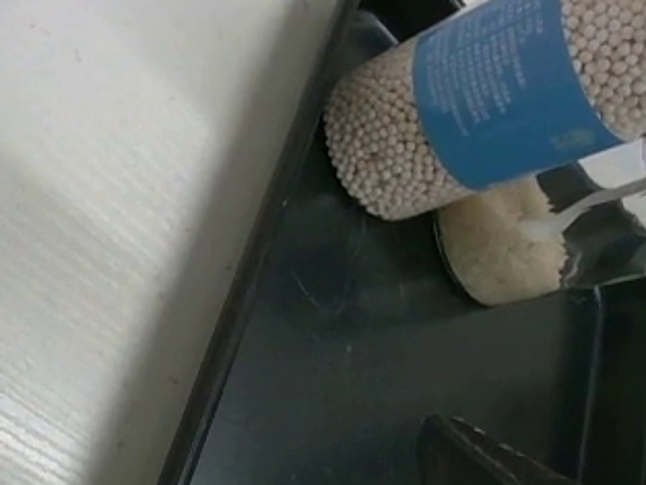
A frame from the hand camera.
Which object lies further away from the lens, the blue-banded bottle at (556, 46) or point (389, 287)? point (389, 287)
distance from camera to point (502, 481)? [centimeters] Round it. 11 centimeters
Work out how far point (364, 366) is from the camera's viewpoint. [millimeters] 285 millimeters
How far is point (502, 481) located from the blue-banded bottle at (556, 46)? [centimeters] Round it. 16 centimeters
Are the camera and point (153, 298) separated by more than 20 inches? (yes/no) no
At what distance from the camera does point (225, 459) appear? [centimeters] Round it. 23 centimeters
